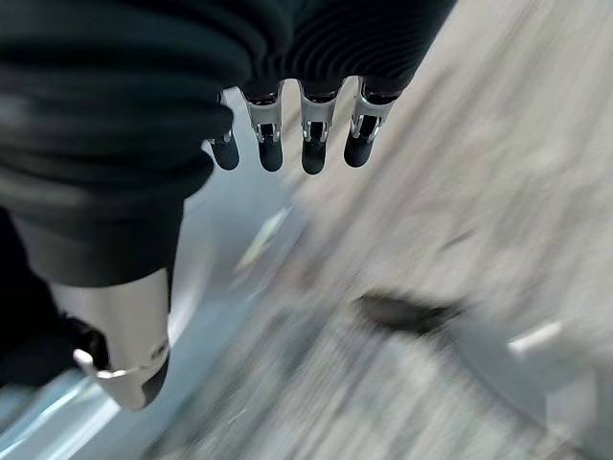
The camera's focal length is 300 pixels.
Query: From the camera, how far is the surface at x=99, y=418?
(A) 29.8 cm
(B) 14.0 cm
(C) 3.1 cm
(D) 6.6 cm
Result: (A)
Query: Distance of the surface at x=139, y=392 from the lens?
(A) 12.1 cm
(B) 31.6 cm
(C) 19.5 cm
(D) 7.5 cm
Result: (A)
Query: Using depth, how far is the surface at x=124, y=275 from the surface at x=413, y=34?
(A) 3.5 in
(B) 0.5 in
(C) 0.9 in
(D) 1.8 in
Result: (A)
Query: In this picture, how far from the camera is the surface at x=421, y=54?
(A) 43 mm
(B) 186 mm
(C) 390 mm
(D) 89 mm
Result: (D)
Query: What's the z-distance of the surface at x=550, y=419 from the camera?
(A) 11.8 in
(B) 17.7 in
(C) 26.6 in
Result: (A)
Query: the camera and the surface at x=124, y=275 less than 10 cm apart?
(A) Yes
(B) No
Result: (A)
